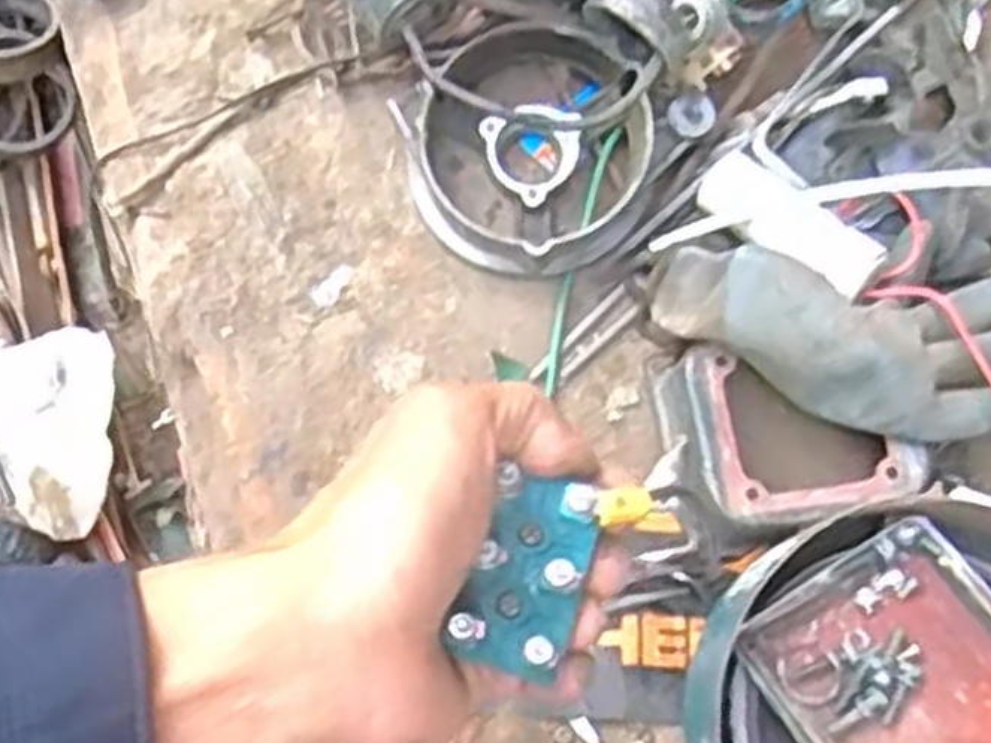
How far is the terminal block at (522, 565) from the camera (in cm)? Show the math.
Endpoints: (563, 479), (497, 675)
Actual span: about 5.9 cm
Span in the image = sqrt((563 - 497)^2 + (675 - 479)^2) = 207 px
Focal length: about 1180 px
Depth = focal length * actual span / span in the image = 1180 * 5.9 / 207 = 33.6 cm
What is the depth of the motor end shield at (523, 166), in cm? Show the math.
Endpoints: (389, 110), (655, 110)
Actual span: about 14.0 cm
Span in the image = 655 - 389 = 266 px
Depth = focal length * actual span / span in the image = 1180 * 14.0 / 266 = 62.1 cm
